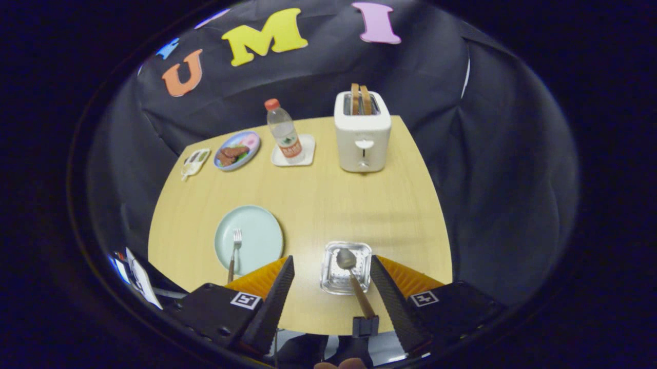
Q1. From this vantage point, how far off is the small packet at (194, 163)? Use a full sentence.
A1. The camera sees the small packet at (194, 163) at a depth of 53 cm.

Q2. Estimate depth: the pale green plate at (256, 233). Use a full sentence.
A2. In this image, the depth of the pale green plate at (256, 233) is roughly 36 cm.

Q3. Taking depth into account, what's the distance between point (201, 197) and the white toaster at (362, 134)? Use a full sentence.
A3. The Euclidean distance from point (201, 197) to the white toaster at (362, 134) measures 56 cm.

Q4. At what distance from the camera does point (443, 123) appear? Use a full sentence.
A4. Along the camera's viewing axis, point (443, 123) is 63 cm out.

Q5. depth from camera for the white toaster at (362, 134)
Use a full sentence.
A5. Measured from the camera, the white toaster at (362, 134) is 32 cm away.

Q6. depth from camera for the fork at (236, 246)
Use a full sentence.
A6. By my estimate, the fork at (236, 246) is 34 cm from the camera.

